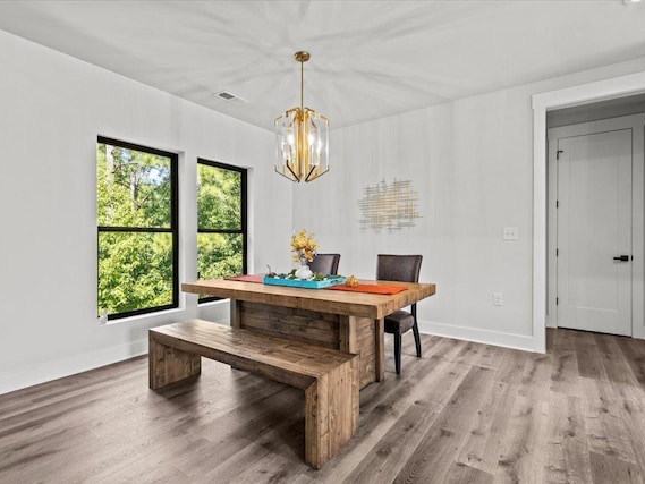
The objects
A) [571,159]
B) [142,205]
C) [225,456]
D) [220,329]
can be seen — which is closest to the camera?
[225,456]

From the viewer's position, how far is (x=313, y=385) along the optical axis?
1.78m

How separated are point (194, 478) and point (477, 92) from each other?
4064 millimetres

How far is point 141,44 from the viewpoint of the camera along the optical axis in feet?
9.16

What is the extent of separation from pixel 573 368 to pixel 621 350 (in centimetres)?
95

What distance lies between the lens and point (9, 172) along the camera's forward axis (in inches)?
104

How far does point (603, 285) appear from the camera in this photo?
4189mm

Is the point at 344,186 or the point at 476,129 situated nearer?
the point at 476,129

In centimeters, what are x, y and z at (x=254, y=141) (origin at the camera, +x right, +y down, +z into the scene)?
(-91, -135, 478)

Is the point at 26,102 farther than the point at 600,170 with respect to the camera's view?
No

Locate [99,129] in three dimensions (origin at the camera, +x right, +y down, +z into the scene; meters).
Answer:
(-1.98, -1.00, 3.17)

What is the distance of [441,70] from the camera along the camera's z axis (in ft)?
10.7

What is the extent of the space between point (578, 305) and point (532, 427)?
2957mm

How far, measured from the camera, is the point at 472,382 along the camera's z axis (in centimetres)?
276

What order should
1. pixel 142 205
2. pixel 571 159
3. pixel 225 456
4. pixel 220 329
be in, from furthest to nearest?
pixel 571 159
pixel 142 205
pixel 220 329
pixel 225 456

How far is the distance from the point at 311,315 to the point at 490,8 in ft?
8.04

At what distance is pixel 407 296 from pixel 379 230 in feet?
7.58

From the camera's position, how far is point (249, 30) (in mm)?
2589

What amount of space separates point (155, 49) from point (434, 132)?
9.64ft

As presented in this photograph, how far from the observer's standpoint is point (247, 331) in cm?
267

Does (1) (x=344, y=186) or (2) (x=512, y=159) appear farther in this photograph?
(1) (x=344, y=186)

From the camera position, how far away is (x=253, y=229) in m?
4.79

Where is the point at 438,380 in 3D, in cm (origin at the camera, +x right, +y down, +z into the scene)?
(91, 109, 280)
